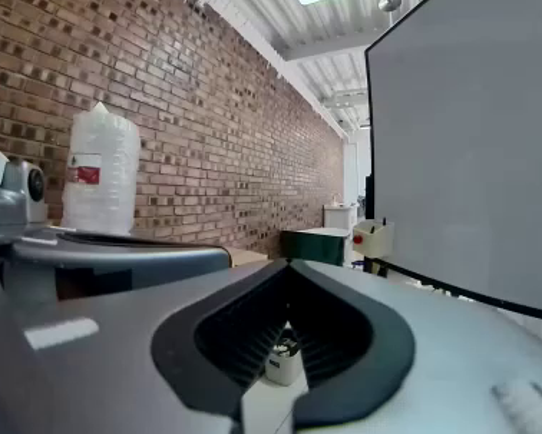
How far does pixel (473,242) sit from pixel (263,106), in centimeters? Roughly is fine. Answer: approx. 202 centimeters
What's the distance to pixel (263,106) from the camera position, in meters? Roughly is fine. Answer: approx. 1.95 meters
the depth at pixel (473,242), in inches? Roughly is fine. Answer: approx. 16 inches
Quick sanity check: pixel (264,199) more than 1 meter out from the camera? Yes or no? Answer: yes
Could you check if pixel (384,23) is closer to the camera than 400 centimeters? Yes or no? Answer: yes
